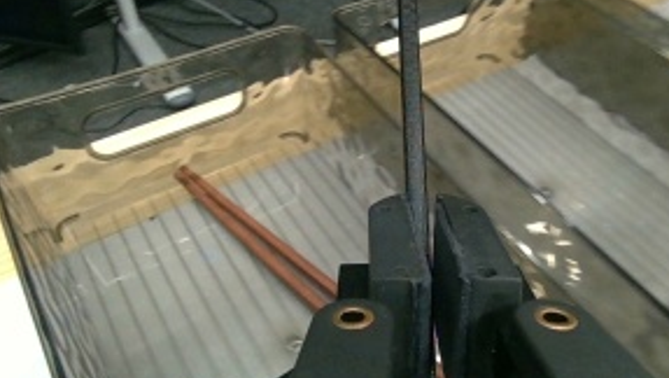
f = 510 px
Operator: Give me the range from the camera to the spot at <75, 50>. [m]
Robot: The spot at <75, 50> sits about 1.287 metres away.
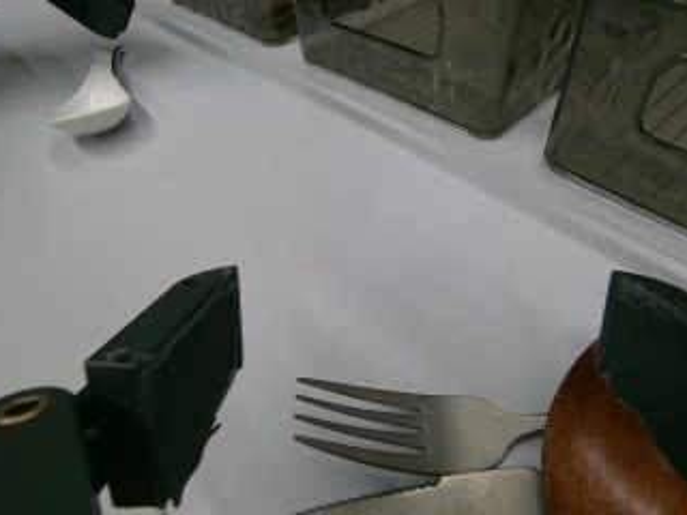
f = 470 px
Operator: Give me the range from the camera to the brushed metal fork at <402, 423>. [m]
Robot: The brushed metal fork at <402, 423> sits about 0.137 metres away.
